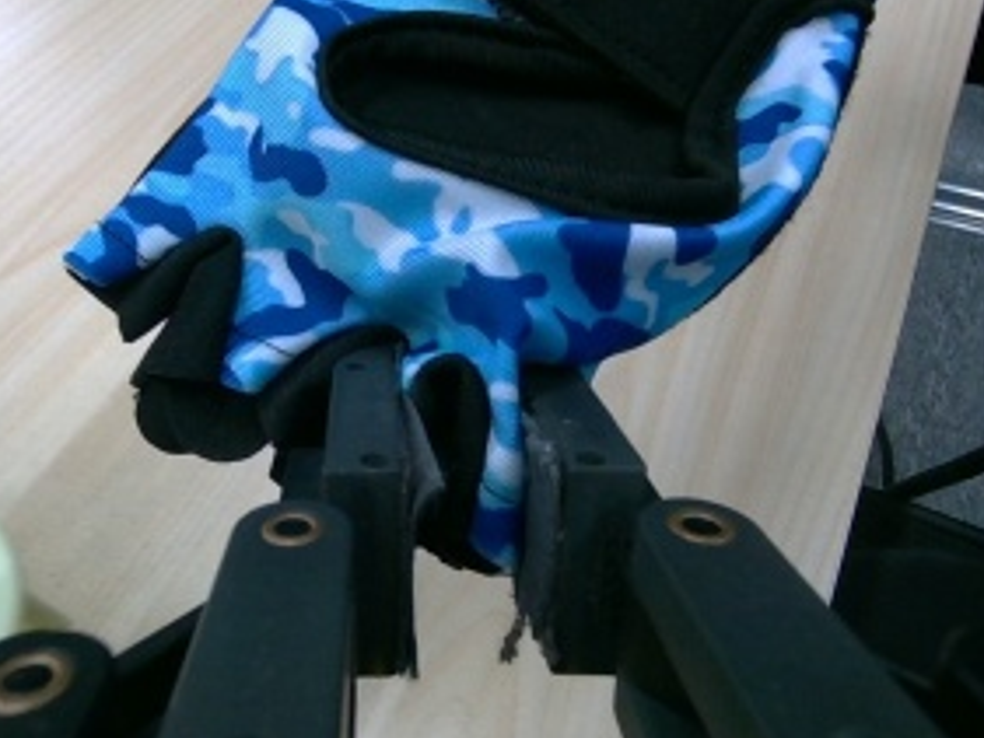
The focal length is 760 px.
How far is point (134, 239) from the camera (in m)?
0.100
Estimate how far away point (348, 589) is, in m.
0.061
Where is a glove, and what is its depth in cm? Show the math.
Position in the image: (495, 155)
Edges: (264, 16), (662, 330)
Apparent size = √((662 - 264)² + (330 - 16)²) = 507 px
True size ≈ 6.4 cm
Distance from the camera = focal length · true size / apparent size = 760 · 6.4 / 507 = 9.6 cm
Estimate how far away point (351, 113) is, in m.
0.092
